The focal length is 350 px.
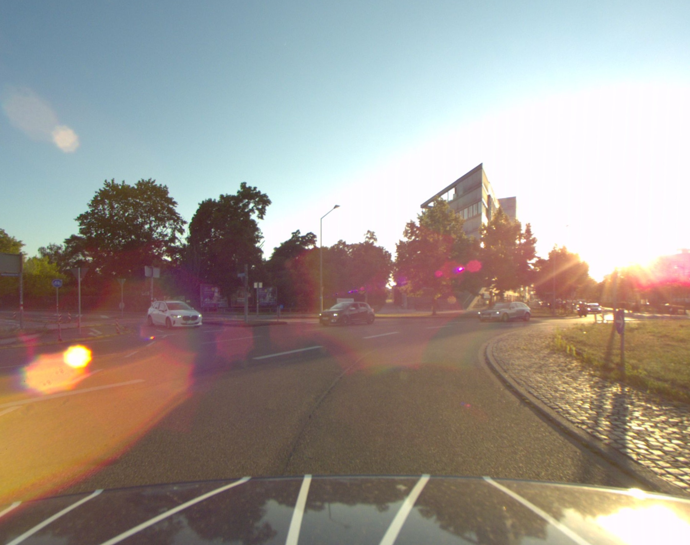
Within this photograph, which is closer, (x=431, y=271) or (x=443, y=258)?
(x=443, y=258)

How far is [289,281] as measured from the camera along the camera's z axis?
47817 millimetres

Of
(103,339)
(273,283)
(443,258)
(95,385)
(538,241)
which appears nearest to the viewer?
(95,385)

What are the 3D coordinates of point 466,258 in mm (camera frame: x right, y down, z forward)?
(11835, -1235, 36465)

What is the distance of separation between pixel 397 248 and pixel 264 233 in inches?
1151

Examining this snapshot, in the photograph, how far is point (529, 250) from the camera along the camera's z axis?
42266mm

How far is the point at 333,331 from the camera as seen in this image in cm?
1741

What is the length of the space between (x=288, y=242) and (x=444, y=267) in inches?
1579

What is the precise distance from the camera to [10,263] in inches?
715

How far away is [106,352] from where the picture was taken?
10676 mm

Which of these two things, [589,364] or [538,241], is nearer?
[589,364]

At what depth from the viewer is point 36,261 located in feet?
169

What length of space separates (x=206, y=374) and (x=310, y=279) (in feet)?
141

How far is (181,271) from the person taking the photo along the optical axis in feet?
143

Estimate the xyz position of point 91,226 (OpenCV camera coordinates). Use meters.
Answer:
(-37.32, -6.74, 48.14)

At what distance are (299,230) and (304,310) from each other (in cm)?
3254

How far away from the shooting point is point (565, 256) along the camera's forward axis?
6329 cm

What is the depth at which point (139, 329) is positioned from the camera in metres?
18.4

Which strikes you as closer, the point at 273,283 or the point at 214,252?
the point at 214,252

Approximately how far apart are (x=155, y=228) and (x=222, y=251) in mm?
22142

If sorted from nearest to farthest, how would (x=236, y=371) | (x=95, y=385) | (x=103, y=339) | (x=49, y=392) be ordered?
(x=49, y=392) < (x=95, y=385) < (x=236, y=371) < (x=103, y=339)

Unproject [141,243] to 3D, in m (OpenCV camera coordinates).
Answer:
(-31.57, -4.43, 51.07)

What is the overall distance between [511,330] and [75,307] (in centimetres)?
5378
